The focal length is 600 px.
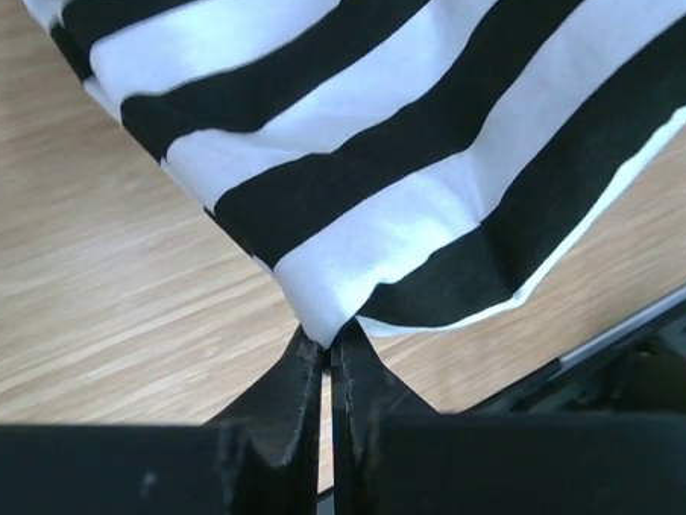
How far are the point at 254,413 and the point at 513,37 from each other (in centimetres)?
12.0

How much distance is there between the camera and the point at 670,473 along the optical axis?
0.106 feet

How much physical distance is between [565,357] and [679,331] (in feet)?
0.337

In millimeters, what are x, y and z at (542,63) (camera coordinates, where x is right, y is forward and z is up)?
(50, 149, 49)

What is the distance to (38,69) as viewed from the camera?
0.610 feet

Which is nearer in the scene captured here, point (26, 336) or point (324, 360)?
point (324, 360)

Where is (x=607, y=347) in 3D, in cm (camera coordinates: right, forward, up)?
(17.4, 39.0, -5.9)

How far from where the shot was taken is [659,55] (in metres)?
0.136

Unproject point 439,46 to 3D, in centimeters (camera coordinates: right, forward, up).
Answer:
(2.7, 16.3, 5.8)

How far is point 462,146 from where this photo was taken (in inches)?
6.11

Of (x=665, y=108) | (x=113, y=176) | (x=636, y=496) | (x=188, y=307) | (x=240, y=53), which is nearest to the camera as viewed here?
(x=636, y=496)

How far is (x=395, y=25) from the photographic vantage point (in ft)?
0.539

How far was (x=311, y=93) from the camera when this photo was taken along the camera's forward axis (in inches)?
6.26

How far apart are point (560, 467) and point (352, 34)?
0.497 feet

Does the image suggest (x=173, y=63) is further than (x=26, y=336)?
No

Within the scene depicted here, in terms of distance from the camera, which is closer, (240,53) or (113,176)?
(240,53)

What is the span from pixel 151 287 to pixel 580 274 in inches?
9.78

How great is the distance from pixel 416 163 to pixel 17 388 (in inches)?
6.71

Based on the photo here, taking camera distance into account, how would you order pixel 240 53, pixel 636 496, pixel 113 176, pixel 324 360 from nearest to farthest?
pixel 636 496, pixel 324 360, pixel 240 53, pixel 113 176

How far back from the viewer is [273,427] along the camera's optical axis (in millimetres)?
78

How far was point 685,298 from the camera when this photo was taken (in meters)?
0.418

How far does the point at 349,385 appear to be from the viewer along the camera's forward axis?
9.5 cm

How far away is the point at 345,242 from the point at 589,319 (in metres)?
0.295
